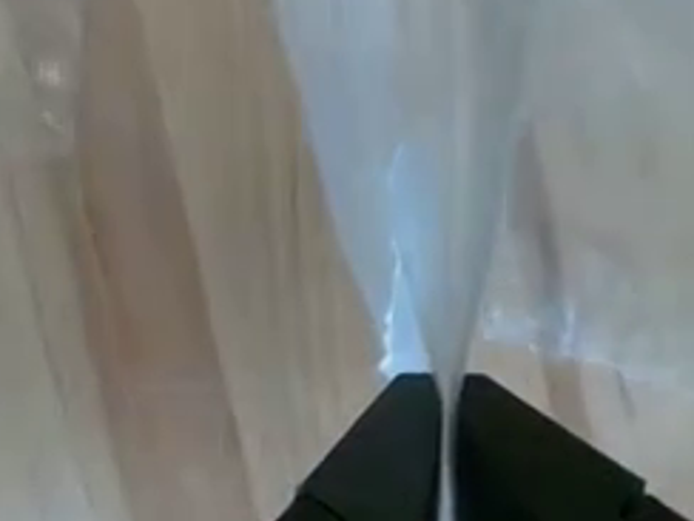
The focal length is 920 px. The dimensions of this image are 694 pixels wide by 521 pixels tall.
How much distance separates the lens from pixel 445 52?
22.4 centimetres

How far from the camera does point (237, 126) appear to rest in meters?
0.220

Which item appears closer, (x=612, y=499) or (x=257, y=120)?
(x=612, y=499)

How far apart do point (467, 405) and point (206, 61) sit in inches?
5.74

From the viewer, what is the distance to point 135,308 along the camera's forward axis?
21.9 centimetres

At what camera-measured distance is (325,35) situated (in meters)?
0.221

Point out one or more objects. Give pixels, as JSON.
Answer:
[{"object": "clear crinkled plastic wrapper", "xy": [536, 163]}]

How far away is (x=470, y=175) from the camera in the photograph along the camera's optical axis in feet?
0.745

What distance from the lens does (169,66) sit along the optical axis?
0.217 meters

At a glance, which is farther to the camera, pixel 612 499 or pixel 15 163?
pixel 15 163

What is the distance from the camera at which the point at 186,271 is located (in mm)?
220

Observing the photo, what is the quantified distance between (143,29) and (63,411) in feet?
0.302

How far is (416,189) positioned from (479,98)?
0.027 metres

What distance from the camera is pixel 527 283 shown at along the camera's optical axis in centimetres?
23.0

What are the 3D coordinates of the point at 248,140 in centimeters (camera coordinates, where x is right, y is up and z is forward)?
(-2.3, 2.9, 22.0)

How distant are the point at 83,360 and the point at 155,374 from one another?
1.7 cm

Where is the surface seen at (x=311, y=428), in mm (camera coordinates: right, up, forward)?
(-9, -41, 226)
